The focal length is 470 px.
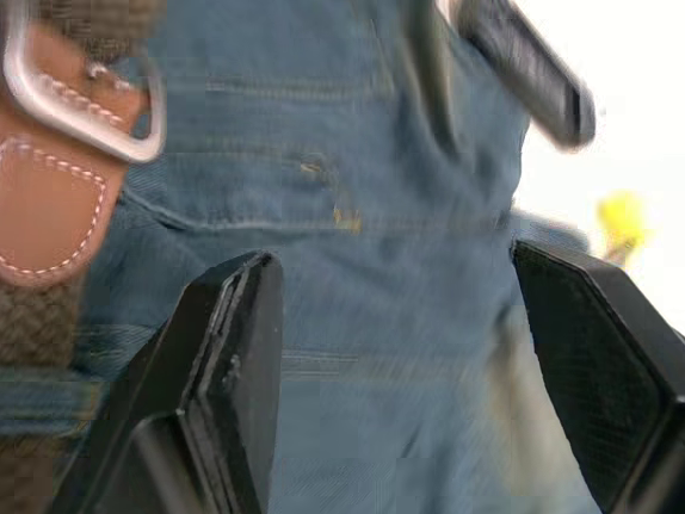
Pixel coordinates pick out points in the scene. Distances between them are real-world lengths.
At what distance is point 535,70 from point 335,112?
29.3 centimetres

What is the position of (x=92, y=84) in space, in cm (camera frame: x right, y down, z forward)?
(-5.8, -4.0, 10.9)

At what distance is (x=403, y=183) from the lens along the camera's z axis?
0.273 meters

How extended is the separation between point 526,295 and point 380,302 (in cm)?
13.1

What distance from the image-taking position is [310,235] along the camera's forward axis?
21.3 centimetres

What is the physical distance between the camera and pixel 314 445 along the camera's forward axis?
177 millimetres

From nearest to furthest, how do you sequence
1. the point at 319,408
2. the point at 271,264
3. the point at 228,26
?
the point at 271,264 → the point at 319,408 → the point at 228,26

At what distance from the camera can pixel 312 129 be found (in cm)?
24.2

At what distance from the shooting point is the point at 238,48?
232 mm

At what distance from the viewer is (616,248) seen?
481 mm

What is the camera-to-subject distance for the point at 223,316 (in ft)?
0.232

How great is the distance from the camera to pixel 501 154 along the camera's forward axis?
33.6 cm

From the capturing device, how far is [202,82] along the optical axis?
0.208m

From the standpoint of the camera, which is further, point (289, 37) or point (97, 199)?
point (289, 37)

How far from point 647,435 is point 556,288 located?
2.8 cm

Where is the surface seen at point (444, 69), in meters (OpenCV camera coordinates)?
(0.070, -0.128, 0.315)

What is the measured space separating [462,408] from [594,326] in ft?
0.583

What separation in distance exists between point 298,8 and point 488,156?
0.156 metres

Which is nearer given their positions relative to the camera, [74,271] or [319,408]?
[74,271]

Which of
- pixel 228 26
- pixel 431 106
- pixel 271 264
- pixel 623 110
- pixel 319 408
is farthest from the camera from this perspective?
pixel 623 110

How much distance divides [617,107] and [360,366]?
1.641 ft

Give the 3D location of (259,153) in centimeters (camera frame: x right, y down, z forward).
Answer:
(-3.7, -4.7, 21.2)
